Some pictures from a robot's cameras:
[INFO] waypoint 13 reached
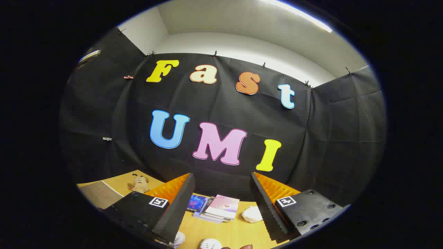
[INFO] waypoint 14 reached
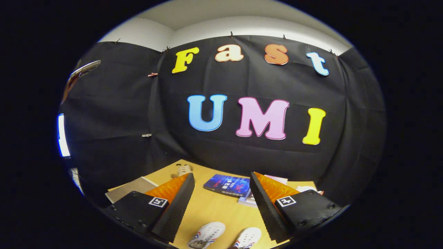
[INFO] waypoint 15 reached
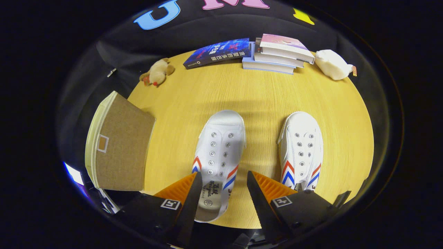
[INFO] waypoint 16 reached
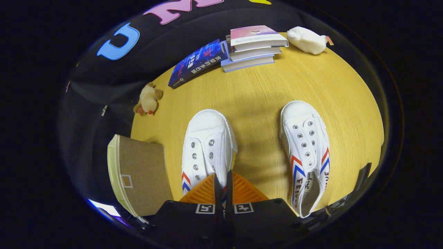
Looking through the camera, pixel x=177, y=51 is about 0.478 m away.
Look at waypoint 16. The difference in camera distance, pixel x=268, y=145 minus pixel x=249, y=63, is -0.067 m.
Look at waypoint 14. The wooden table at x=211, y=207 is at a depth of 0.439 m.
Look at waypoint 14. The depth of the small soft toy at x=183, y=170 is 0.709 m.
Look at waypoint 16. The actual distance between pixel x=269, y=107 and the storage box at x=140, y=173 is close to 0.387 m.
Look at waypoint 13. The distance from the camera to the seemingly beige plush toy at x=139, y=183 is 0.510 m.
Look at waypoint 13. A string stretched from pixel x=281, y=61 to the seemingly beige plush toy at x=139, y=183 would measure 1.937 m.
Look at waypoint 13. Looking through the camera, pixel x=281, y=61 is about 1.015 m away.
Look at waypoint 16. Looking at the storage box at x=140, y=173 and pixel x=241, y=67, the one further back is pixel x=241, y=67.
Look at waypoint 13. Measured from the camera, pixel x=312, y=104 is 0.928 m away.
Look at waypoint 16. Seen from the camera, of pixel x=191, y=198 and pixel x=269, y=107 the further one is pixel x=269, y=107.
